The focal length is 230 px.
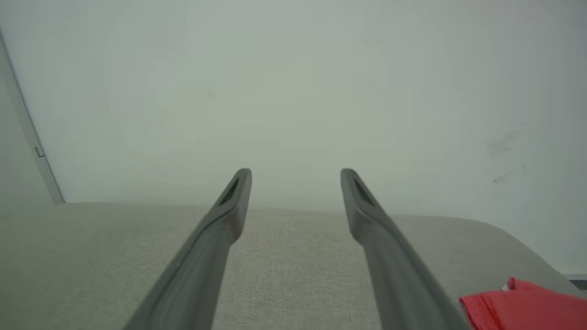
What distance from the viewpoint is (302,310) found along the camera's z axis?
0.26 metres

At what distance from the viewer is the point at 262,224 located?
0.43m

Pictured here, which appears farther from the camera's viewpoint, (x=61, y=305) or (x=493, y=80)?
(x=493, y=80)

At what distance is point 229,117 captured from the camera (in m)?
0.61

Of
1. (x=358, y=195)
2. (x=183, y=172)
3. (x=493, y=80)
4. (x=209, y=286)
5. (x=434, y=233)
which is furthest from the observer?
(x=183, y=172)

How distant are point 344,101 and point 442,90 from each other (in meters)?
0.23

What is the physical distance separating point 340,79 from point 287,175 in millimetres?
287

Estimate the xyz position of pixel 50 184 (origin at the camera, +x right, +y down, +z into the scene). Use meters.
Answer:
(-0.876, 0.088, 0.779)

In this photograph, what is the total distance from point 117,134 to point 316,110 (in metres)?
0.62

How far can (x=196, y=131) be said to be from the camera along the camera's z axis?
0.64 meters

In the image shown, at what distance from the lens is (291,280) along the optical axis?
297mm

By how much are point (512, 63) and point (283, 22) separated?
0.52 meters

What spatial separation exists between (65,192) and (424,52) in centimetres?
123.3

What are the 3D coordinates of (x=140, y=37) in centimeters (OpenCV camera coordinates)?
(-40.0, -32.6, 58.4)

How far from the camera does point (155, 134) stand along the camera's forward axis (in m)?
0.67

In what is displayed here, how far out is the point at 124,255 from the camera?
35.1 cm

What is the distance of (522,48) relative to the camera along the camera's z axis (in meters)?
0.47

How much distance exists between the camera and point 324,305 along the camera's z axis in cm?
26.3

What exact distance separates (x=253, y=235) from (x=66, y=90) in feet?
2.52

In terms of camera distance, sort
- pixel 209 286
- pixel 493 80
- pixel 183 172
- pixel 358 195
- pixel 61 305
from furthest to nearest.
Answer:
pixel 183 172 > pixel 493 80 > pixel 61 305 > pixel 358 195 > pixel 209 286

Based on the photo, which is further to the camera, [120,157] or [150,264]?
[120,157]

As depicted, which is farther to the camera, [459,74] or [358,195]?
[459,74]

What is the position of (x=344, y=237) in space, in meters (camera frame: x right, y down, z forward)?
(0.089, 0.131, 0.386)
